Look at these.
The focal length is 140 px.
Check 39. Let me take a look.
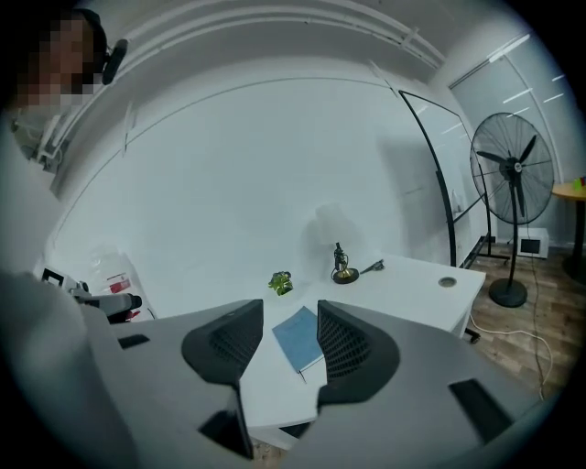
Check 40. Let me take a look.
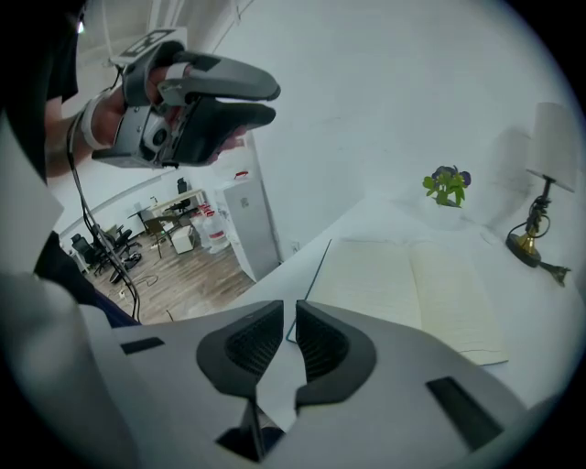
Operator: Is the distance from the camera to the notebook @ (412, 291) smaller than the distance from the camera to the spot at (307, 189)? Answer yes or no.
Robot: yes
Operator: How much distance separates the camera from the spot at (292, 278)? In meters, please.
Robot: 0.235m
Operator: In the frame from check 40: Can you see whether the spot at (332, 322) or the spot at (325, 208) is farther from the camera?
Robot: the spot at (325, 208)
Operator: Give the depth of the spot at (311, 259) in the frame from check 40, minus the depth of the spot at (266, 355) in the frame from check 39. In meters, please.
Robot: -0.083m
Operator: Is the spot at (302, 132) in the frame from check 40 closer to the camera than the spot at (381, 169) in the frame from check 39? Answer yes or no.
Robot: yes
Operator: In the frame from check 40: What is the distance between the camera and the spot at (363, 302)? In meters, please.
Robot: 0.172m
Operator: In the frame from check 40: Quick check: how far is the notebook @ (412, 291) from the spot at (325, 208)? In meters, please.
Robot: 0.560m
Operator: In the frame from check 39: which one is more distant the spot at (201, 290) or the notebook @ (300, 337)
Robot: the spot at (201, 290)
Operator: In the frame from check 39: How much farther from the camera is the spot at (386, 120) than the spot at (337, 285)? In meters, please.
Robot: 0.198m
